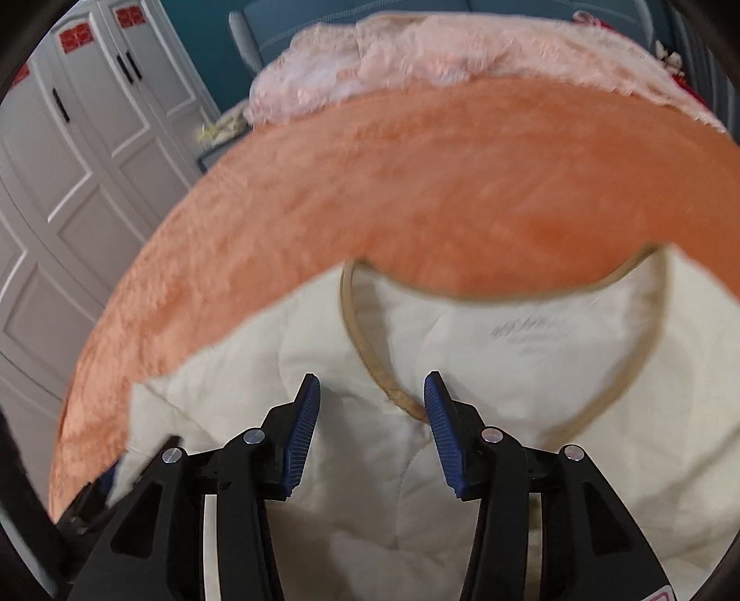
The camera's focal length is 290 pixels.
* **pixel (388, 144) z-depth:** 32.6 cm
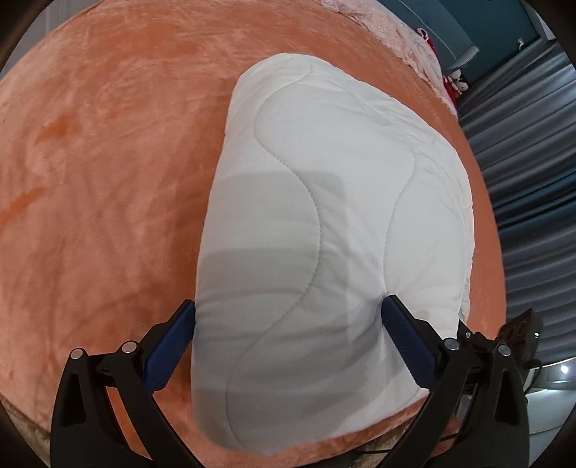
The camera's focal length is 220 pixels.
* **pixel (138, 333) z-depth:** 10.6 cm
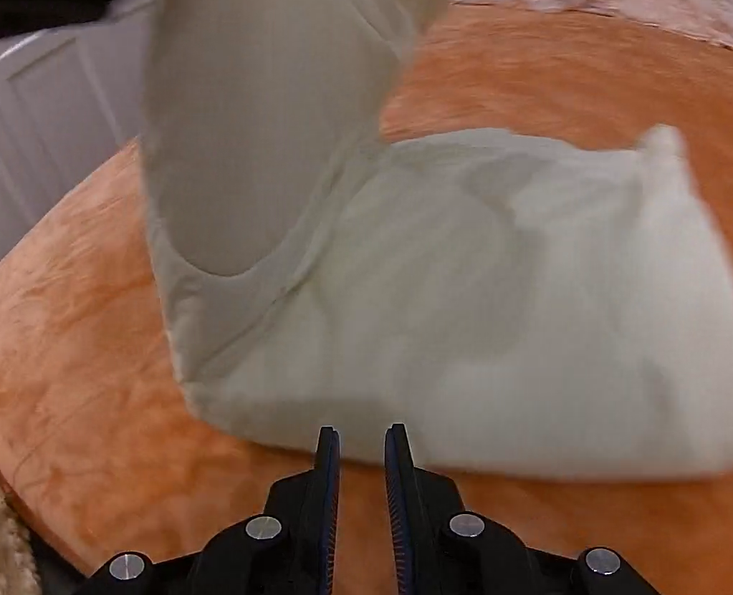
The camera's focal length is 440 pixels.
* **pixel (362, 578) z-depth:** 16.3 cm
